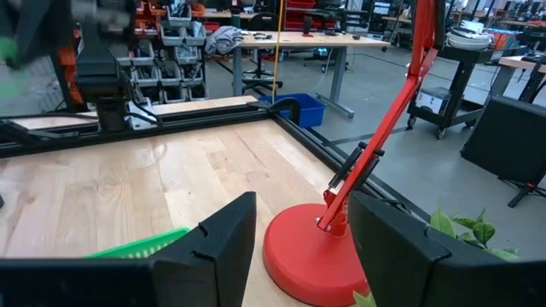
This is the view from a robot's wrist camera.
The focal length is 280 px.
How do the spot at column 2, row 142 and the spot at column 235, row 252 compare, which is closer to the camera?
Answer: The spot at column 235, row 252.
How do the spot at column 354, row 175 and the spot at column 421, row 162 compare, which is closer to the camera?
Answer: The spot at column 354, row 175.
How do the spot at column 60, row 178 and the spot at column 519, row 61 compare, which is closer to the camera?
Answer: The spot at column 60, row 178.
Tell me the distance from the camera to the spot at column 179, row 219.
Answer: 39.7 centimeters.
Please compute the straight-line distance between the spot at column 179, row 219 and the spot at column 519, row 61.
Answer: 246.9 centimeters.
In the actual world, the spot at column 354, row 175 is how far from the spot at column 421, row 162?
Answer: 218.6 centimeters.
